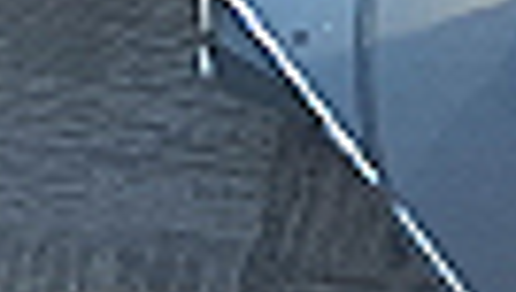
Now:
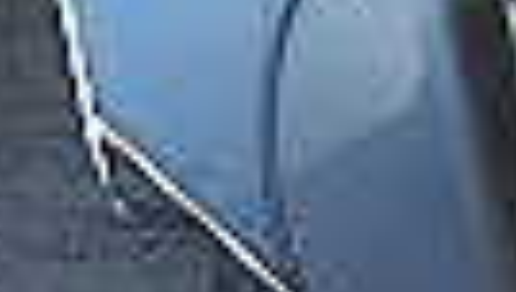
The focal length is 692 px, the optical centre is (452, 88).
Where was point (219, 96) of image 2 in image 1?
out of view
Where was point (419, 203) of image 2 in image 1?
[502, 96]
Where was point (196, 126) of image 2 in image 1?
out of view
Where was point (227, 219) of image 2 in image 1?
[318, 81]
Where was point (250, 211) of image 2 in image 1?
[340, 77]
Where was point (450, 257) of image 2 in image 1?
out of view
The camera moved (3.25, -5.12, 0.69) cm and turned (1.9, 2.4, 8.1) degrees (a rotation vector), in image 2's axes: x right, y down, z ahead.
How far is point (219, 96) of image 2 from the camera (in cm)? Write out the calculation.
Same point in image 1: out of view, so can't triangulate
Depth by eye ≈ 37.3 cm
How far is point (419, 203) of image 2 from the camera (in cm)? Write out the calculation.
Same point in image 1: (502, 96)
Lens distortion: small
Without the rotation = (502, 96) rotated by (-1.9, -2.4, -8.1) degrees = (475, 114)
Shift in y = 114 - 203 = -89 px
Pixels from centre = 114 - 88 = 26 px
Depth = (focal length * move down - pixels from centre * move ahead) / shift = (692 * (-5.12) - 26 * 0.69) / (-89) = (-3543.04 - 17.94) / (-89) = -3560.98 / (-89) = 40.0 cm
